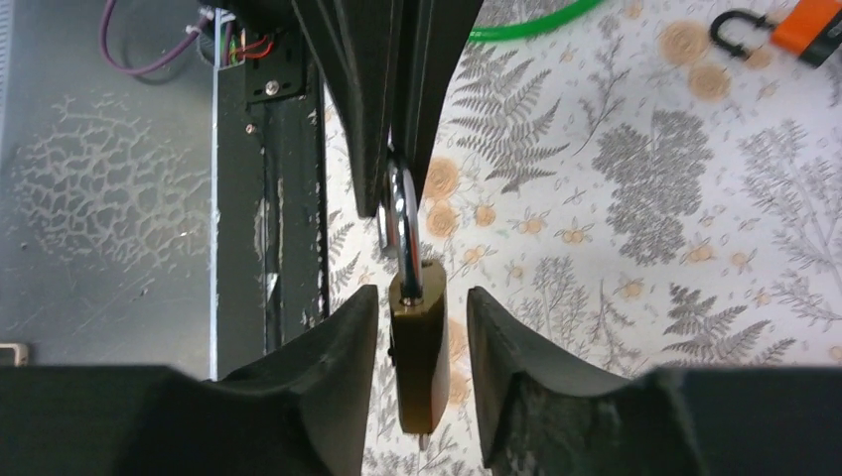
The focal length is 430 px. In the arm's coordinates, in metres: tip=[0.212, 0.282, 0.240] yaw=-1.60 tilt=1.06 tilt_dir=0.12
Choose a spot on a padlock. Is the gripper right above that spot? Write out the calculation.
Padlock: pixel (808, 32)
Going straight down, the gripper lands at: (422, 295)
Error right in the image ≈ 0.243 m
Error up in the image ≈ 0.200 m
Image right, in the arm's axes = (cos(yaw), sin(yaw)) = (cos(-1.60), sin(-1.60)) = (-0.029, -1.000)
Image up, in the arm's axes = (-sin(yaw), cos(yaw)) = (1.000, -0.029)
Move = error right · image right + error up · image up = 0.243 · (-0.029, -1.000) + 0.200 · (1.000, -0.029) = (0.193, -0.249) m
Goal = tip + move = (0.212, 0.282) + (0.193, -0.249) = (0.405, 0.033) m
Length of the move = √(0.193² + (-0.249)²) = 0.315 m
Lined up (within 0.02 m)? 0.315 ≥ 0.02, so no
